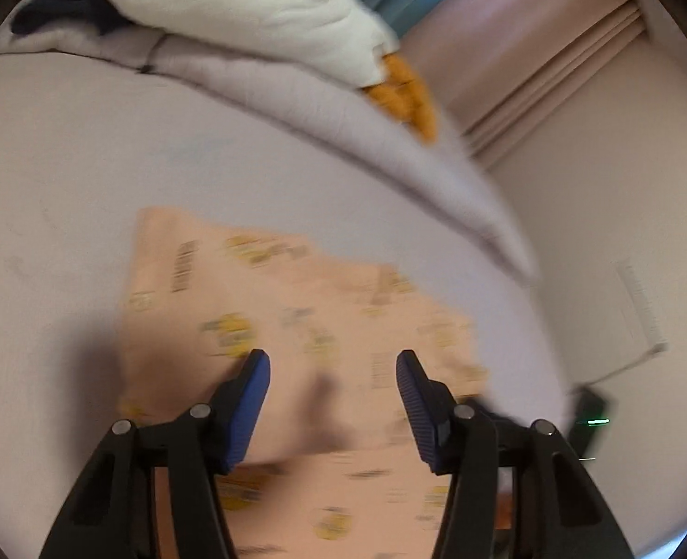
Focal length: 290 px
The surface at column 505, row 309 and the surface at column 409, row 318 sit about 0.34 metres from each other.
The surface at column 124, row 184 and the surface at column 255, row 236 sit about 0.11 metres from each other.
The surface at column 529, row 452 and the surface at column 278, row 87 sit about 0.38 metres from each other.
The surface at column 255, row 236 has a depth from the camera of 0.20 metres.
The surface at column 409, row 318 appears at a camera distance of 0.27 metres.
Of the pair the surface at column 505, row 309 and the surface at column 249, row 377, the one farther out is the surface at column 505, row 309.
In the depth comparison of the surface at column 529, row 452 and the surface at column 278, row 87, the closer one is the surface at column 529, row 452.
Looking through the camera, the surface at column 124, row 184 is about 0.15 metres away.
